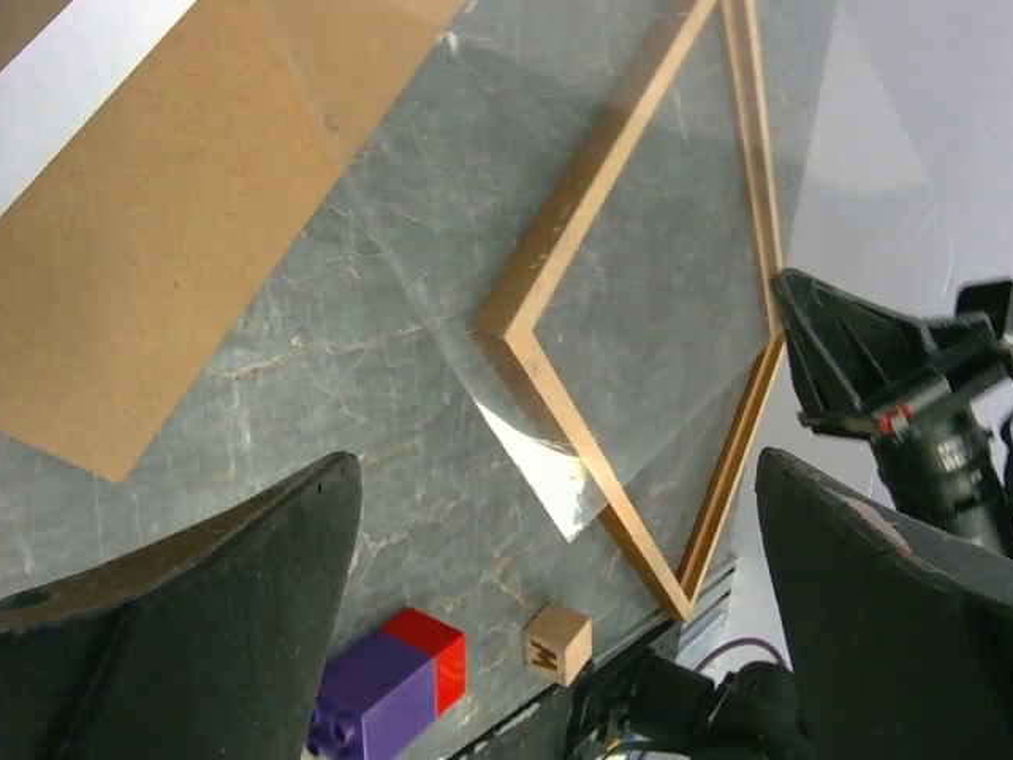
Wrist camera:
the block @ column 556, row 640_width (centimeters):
4.2
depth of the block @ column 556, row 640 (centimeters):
39.0
